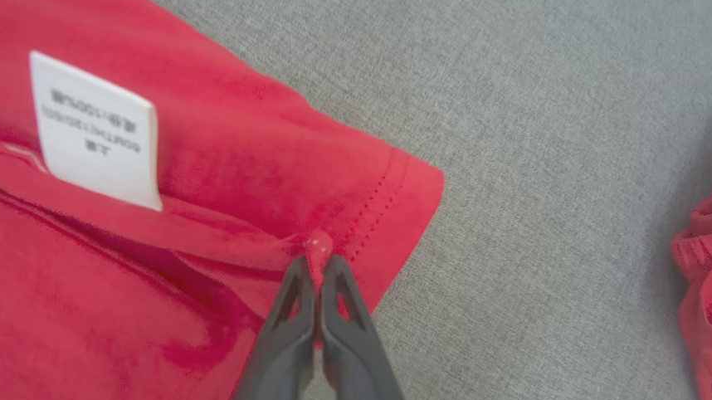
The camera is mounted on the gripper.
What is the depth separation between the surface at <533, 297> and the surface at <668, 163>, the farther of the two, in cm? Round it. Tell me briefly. Relative to the surface at <533, 297>, the surface at <668, 163> is further back by 4 centimeters.
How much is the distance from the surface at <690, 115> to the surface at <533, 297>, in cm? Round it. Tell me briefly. Measured point to point, the surface at <690, 115> and the surface at <533, 297> are 14 centimeters apart.
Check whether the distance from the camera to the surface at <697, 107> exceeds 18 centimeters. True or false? True.
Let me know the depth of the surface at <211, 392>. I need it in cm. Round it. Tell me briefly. The surface at <211, 392> has a depth from the camera of 12 centimeters.
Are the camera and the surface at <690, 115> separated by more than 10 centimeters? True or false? True.
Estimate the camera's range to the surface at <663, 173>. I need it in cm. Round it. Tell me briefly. The surface at <663, 173> appears at a camera distance of 20 centimeters.
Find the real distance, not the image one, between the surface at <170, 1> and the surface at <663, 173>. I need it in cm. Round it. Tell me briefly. The real-world distance between the surface at <170, 1> and the surface at <663, 173> is approximately 23 centimeters.
